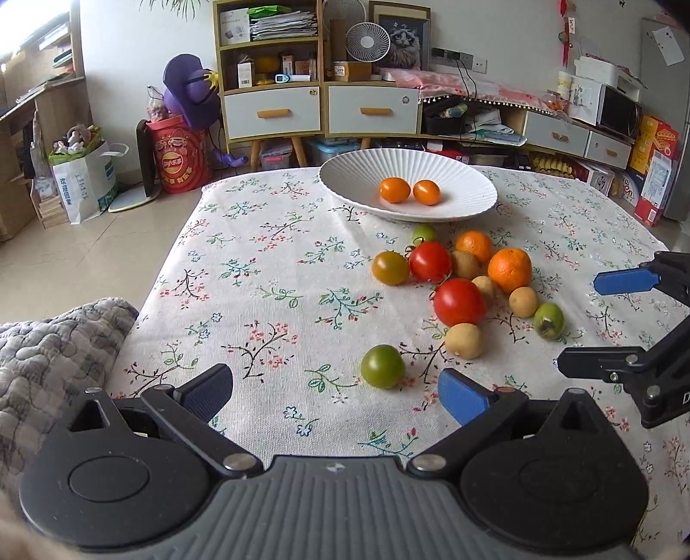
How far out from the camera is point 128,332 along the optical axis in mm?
233

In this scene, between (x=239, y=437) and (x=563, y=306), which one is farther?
(x=563, y=306)

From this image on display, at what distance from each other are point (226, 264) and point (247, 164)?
3.534 feet

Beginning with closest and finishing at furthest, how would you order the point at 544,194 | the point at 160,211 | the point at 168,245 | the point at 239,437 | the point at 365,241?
the point at 239,437
the point at 365,241
the point at 544,194
the point at 168,245
the point at 160,211

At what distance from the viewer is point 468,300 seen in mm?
210

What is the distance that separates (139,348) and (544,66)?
6.517 feet

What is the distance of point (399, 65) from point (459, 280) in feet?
4.511

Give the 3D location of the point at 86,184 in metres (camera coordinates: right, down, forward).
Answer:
(-1.076, -0.477, 1.018)

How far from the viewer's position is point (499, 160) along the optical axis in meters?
1.264

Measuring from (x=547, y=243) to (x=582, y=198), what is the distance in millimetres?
259

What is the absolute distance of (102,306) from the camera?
0.734 ft

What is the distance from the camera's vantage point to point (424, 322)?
23.4 cm

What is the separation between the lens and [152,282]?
79.8 cm

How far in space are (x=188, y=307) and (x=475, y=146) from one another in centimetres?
137.2

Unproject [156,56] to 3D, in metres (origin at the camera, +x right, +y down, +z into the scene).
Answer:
(-0.790, -1.055, 0.953)

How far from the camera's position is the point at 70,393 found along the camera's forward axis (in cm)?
15.1

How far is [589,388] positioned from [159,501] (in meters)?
0.258

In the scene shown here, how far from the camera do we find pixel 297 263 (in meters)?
0.288

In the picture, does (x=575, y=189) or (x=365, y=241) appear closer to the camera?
(x=365, y=241)

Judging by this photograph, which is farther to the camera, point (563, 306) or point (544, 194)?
point (544, 194)

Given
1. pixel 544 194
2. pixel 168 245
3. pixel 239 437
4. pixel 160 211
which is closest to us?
pixel 239 437

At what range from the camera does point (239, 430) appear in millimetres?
170

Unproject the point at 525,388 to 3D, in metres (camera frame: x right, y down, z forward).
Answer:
(0.128, 0.063, 0.184)
